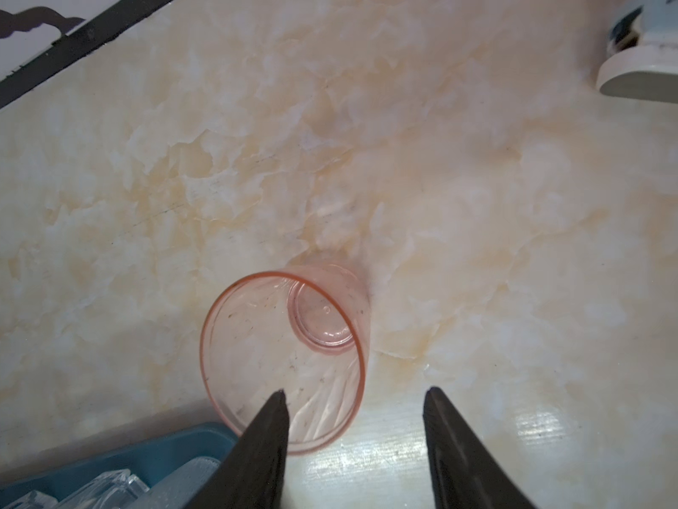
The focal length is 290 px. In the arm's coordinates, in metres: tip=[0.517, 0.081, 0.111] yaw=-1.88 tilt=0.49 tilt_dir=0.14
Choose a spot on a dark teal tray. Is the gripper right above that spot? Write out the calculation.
Dark teal tray: pixel (151, 458)
Where the gripper would land: (385, 319)
Error right in the picture ≈ -0.187 m
Error up in the picture ≈ -0.114 m
Picture right, in the arm's axes = (cos(yaw), sin(yaw)) = (cos(-1.88), sin(-1.88)) = (-0.304, -0.953)
Picture up, in the arm's axes = (-sin(yaw), cos(yaw)) = (0.953, -0.304)
Move = error right × picture right + error up × picture up = -0.187 × (-0.304, -0.953) + (-0.114) × (0.953, -0.304) = (-0.052, 0.213) m
Goal = tip + move = (0.517, 0.081) + (-0.052, 0.213) = (0.465, 0.294) m
Distance to move = √((-0.052)² + 0.213²) = 0.219 m
Lined up (within 0.02 m)? 0.219 ≥ 0.02, so no
